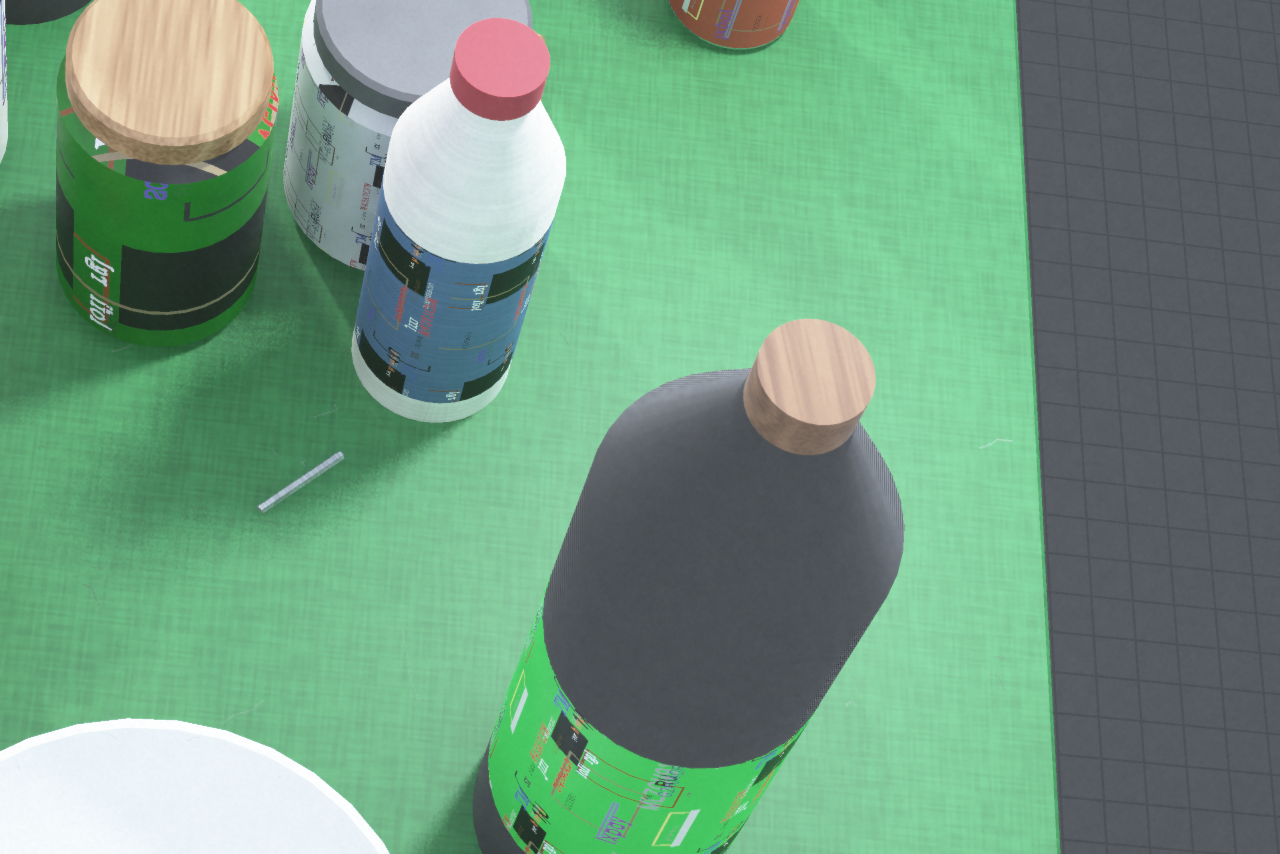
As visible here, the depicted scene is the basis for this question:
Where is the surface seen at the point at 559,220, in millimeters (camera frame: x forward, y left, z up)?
(1061, 31, 79)

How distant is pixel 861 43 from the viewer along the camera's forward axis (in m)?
1.13

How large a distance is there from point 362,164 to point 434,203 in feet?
0.28

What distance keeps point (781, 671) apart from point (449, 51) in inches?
11.95

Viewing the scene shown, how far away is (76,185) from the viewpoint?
92.6cm

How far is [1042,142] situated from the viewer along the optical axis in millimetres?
2280

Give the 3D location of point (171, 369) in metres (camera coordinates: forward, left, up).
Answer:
(0.999, 0.169, 0.021)

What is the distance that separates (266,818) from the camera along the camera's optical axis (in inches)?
35.18

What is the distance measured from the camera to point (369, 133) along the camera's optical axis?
952 mm

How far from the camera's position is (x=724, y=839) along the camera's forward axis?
34.43 inches

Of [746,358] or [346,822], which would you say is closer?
[346,822]

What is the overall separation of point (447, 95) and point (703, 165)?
0.735 ft

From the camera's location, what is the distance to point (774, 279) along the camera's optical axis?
3.498ft

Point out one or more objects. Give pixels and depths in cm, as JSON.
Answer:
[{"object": "jar", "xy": [163, 165], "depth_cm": 90.1}, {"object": "bottle", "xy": [696, 607], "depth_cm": 72.1}]

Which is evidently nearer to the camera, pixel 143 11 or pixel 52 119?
pixel 143 11

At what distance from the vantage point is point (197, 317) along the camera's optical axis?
0.98m

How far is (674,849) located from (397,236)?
22.3 centimetres
